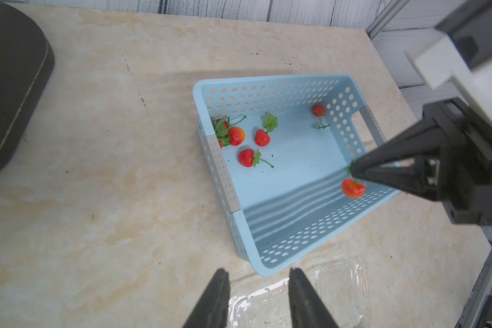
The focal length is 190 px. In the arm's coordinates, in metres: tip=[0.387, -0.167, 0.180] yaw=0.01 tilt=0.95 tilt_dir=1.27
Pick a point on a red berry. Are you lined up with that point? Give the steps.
Red berry: at (261, 136)
Where the gripper would land if lowered straight down: (197, 260)
Error right in the image ≈ 0.078 m
Error up in the image ≈ 0.162 m
Image right, in the arm's axes = (cos(yaw), sin(yaw)) = (cos(0.01), sin(0.01)) = (1.000, 0.010)
Image up, in the arm's axes = (-sin(yaw), cos(yaw)) = (-0.010, 1.000)
Move = error right × image right + error up × image up = 0.078 × (1.000, 0.010) + 0.162 × (-0.010, 1.000) = (0.076, 0.163) m
New position = tip + move = (0.387, -0.167) + (0.076, 0.163) = (0.463, -0.004) m
Length of the move = √(0.076² + 0.163²) = 0.180 m
Lined up (within 0.02 m)? 0.180 ≥ 0.02, so no
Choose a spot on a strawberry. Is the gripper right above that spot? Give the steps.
Strawberry: at (250, 157)
Where the gripper would land if lowered straight down: (197, 260)
Error right in the image ≈ 0.057 m
Error up in the image ≈ 0.125 m
Image right, in the arm's axes = (cos(yaw), sin(yaw)) = (cos(0.01), sin(0.01)) = (1.000, 0.010)
Image up, in the arm's axes = (-sin(yaw), cos(yaw)) = (-0.010, 1.000)
Move = error right × image right + error up × image up = 0.057 × (1.000, 0.010) + 0.125 × (-0.010, 1.000) = (0.056, 0.126) m
New position = tip + move = (0.387, -0.167) + (0.056, 0.126) = (0.443, -0.041) m
Length of the move = √(0.056² + 0.126²) = 0.138 m
Lined up (within 0.02 m)? 0.138 ≥ 0.02, so no
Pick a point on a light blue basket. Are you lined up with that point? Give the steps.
Light blue basket: at (286, 206)
Where the gripper would land if lowered straight down: (197, 260)
Error right in the image ≈ 0.126 m
Error up in the image ≈ 0.068 m
Image right, in the arm's axes = (cos(yaw), sin(yaw)) = (cos(0.01), sin(0.01)) = (1.000, 0.010)
Image up, in the arm's axes = (-sin(yaw), cos(yaw)) = (-0.010, 1.000)
Move = error right × image right + error up × image up = 0.126 × (1.000, 0.010) + 0.068 × (-0.010, 1.000) = (0.125, 0.069) m
New position = tip + move = (0.387, -0.167) + (0.125, 0.069) = (0.512, -0.098) m
Length of the move = √(0.125² + 0.069²) = 0.143 m
Lined up (within 0.02 m)? 0.143 ≥ 0.02, so no
